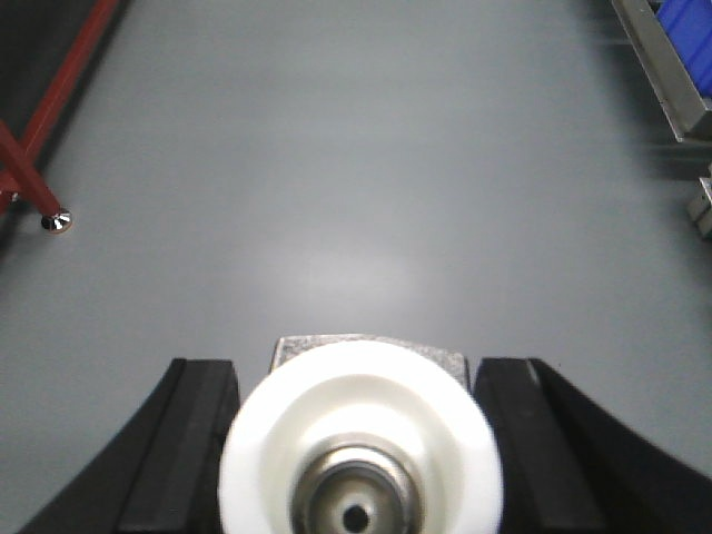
Taking depth into account, what's the distance between the point at (607, 135) and the point at (40, 229) (feet)? Just the number.
Answer:
5.4
Tell me: the point at (607, 135) or the point at (586, 496), which is nearer the camera?
Answer:
point at (586, 496)
Estimate depth: the point at (397, 109). In feet, please. Just the number.
Answer:
5.6
From where this photo was taken, how far away is the point at (485, 470) (feet)? Just the number.
Answer:
0.3
Distance of the point at (397, 109) relative to the point at (586, 496) (feet)? Just the number.
Answer:
5.5
How far is the point at (40, 229) from where the picture was taken (feet)? Just the number.
Answer:
4.8
Could you tell me how far apart the point at (203, 268) and the point at (485, 470) really are (feet)? Just the number.
Answer:
4.5
Does the point at (465, 217) fall at a range of less than 2.2 feet from the camera?
Answer:
no
